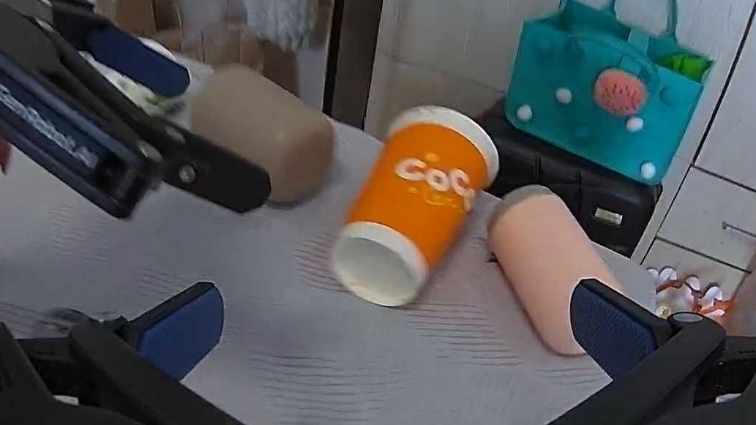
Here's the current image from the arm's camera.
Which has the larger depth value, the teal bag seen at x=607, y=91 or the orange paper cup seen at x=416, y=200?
It's the teal bag.

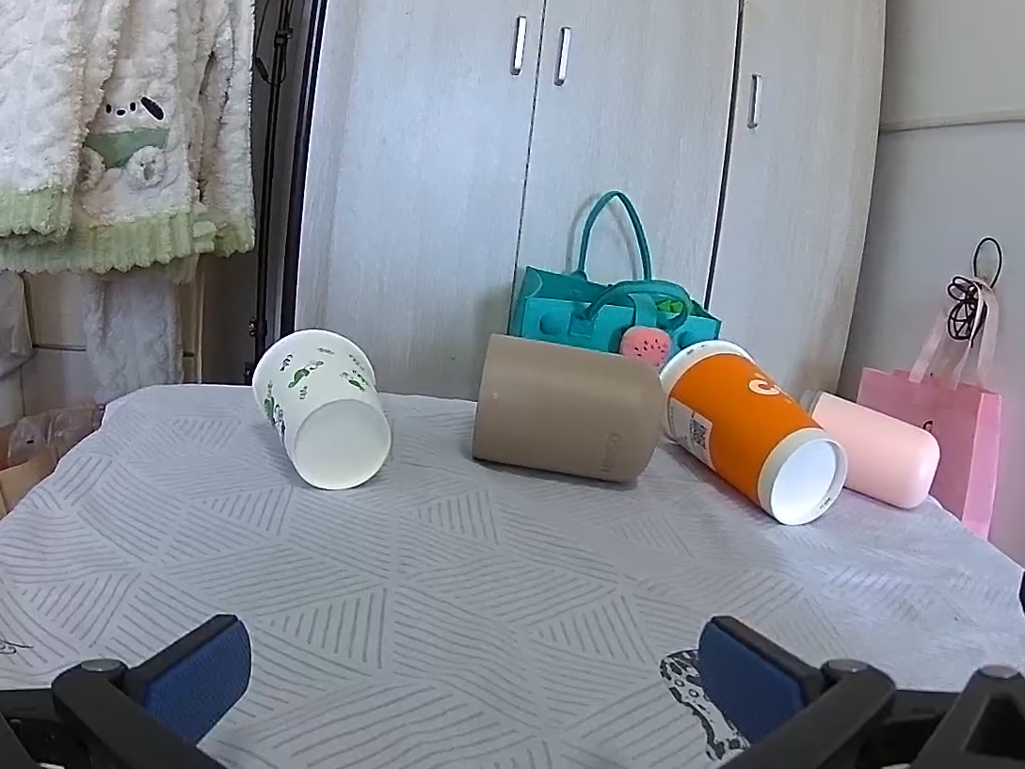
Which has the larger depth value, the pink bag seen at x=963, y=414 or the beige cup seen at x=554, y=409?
It's the pink bag.

